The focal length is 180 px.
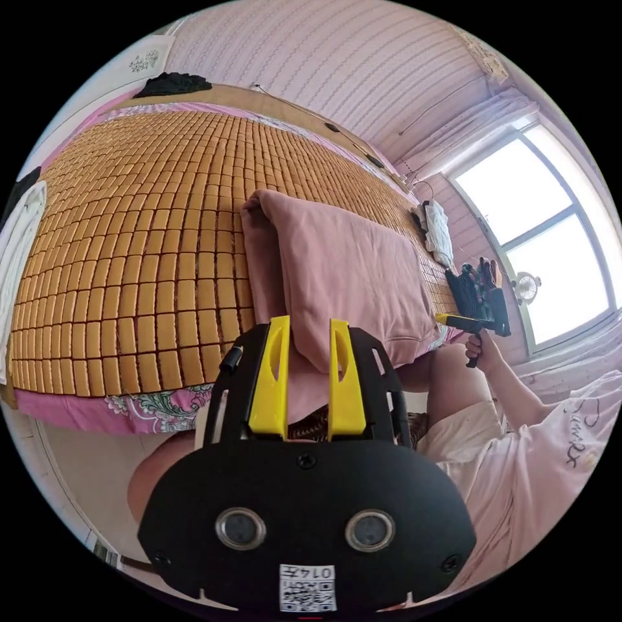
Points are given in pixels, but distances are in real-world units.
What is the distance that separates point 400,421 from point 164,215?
1.133 ft

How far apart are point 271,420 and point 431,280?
83.1 centimetres

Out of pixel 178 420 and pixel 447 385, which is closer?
pixel 178 420

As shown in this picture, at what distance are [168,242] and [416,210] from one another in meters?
1.18

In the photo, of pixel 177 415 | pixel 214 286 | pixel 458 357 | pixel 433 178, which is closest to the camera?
pixel 177 415

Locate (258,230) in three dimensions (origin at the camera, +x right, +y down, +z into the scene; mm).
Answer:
(-87, -137, 262)

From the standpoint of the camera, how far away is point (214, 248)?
0.731 ft

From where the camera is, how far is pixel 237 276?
0.752 ft

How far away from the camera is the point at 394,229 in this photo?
64.0cm

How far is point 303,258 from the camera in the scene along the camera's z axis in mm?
243

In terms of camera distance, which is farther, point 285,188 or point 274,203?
point 285,188

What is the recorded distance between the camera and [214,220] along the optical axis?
0.23 metres

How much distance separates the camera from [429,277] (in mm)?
673

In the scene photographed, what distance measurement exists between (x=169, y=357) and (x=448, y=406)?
1.997ft

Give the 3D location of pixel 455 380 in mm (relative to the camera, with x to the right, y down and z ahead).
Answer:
(426, 191, 437)

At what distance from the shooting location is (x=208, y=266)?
8.33 inches

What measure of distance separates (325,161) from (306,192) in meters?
0.34

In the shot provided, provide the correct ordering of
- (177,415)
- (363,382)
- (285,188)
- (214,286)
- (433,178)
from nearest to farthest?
(363,382)
(177,415)
(214,286)
(285,188)
(433,178)

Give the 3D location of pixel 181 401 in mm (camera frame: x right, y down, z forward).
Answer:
(-145, 92, 158)

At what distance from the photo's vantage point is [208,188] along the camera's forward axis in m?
0.24

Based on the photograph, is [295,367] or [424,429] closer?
[295,367]

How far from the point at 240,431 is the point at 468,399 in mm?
568

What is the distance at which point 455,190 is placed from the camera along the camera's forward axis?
133.8 cm
